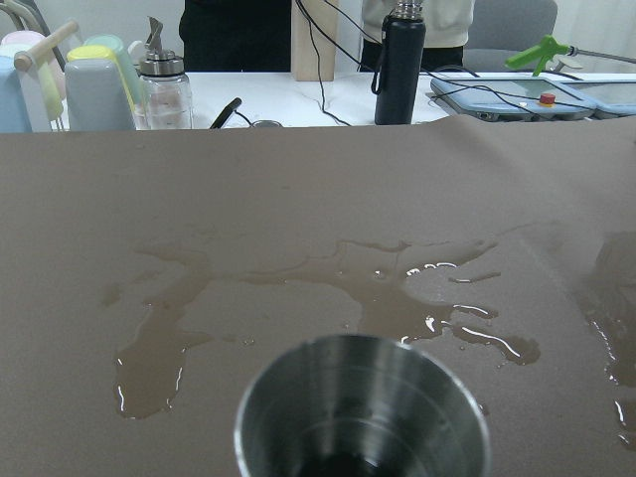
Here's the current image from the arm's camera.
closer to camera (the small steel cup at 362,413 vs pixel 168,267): The small steel cup at 362,413
